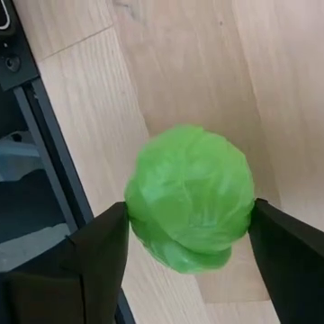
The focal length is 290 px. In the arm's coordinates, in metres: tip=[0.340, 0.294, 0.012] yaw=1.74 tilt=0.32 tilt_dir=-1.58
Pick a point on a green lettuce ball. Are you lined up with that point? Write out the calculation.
Green lettuce ball: at (188, 198)
Spot straight below the gripper: (187, 213)
Gap right in the image ≈ 0.003 m
Gap up in the image ≈ 0.012 m
Image right, in the arm's axes = (cos(yaw), sin(yaw)) = (cos(1.74), sin(1.74)) = (-0.168, 0.986)
Image up, in the arm's axes = (-sin(yaw), cos(yaw)) = (-0.986, -0.168)
Move = gap right · image right + gap up · image up = 0.003 · (-0.168, 0.986) + 0.012 · (-0.986, -0.168) = (-0.012, 0.001) m
Target = tip + move = (0.340, 0.294) + (-0.012, 0.001) = (0.328, 0.295) m
Distance to move = √((-0.012)² + 0.001²) = 0.012 m
Lined up (within 0.02 m)? 0.012 < 0.02, so yes
